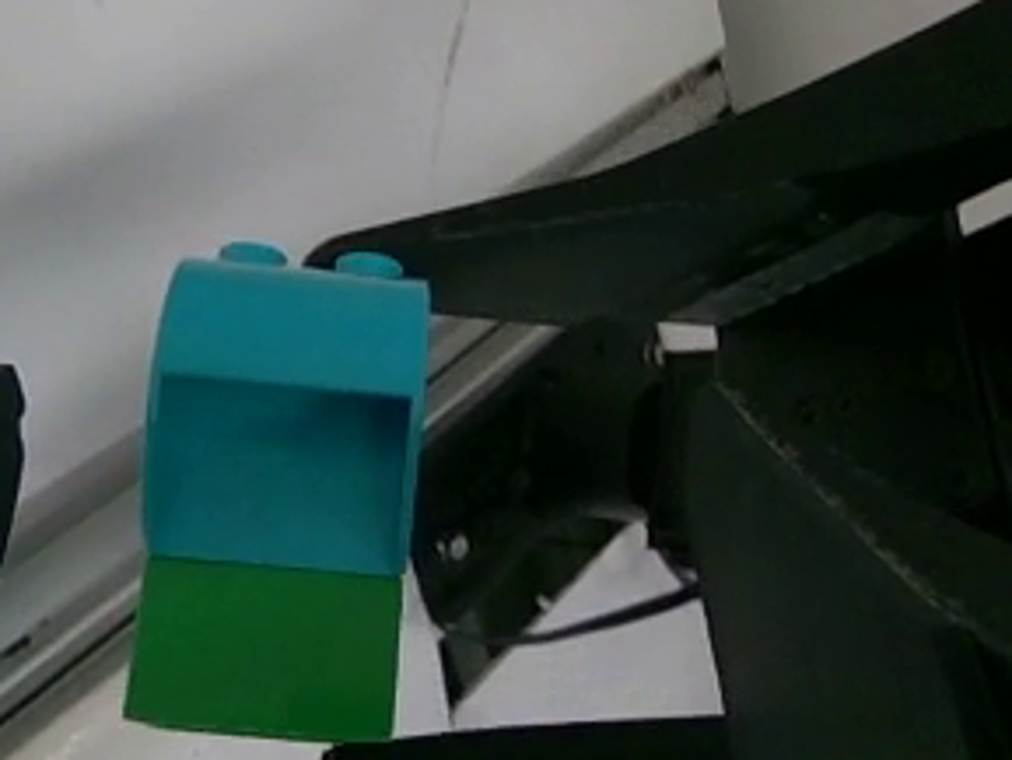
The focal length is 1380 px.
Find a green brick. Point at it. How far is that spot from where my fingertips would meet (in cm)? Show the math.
Where the fingertips would meet: at (342, 405), depth ≈ 14.9 cm
Green brick: at (246, 649), depth ≈ 16.3 cm
Ahead = object depth − fingertip depth = 16.3 − 14.9 = 1.4 cm
Right of the fingertips ≈ -1.2 cm
Down from the fingertips ≈ 3.1 cm
Straight-line distance = √(ahead² + right² + down²) = √(1.4² + (-1.2)² + 3.1²) = 3.6 cm
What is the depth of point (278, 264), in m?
0.185
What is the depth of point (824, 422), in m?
0.206
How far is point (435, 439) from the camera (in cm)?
56.3
